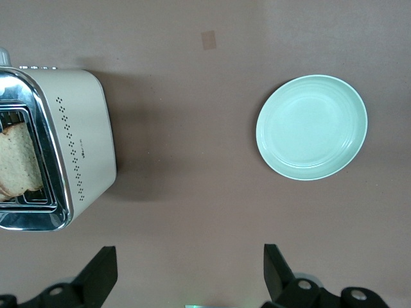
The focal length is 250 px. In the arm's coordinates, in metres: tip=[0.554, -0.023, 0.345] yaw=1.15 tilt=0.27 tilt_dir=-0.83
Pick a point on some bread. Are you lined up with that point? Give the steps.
Bread: pixel (18, 163)
Where the gripper would land: (221, 129)
Gap right in the picture: about -0.274 m
Gap up in the picture: about -0.007 m
Picture right, in the arm's axes = (cos(yaw), sin(yaw)) = (cos(1.15), sin(1.15)) = (0.408, 0.913)
Picture up, in the arm's axes = (-sin(yaw), cos(yaw)) = (-0.913, 0.408)
Move = gap right * picture right + gap up * picture up = -0.274 * (0.408, 0.913) + (-0.007) * (-0.913, 0.408) = (-0.105, -0.253) m
Target = tip + move = (0.554, -0.023) + (-0.105, -0.253) = (0.449, -0.276) m
Length of the move = sqrt((-0.105)^2 + (-0.253)^2) = 0.274 m
Lined up (within 0.02 m)? 0.274 >= 0.02, so no
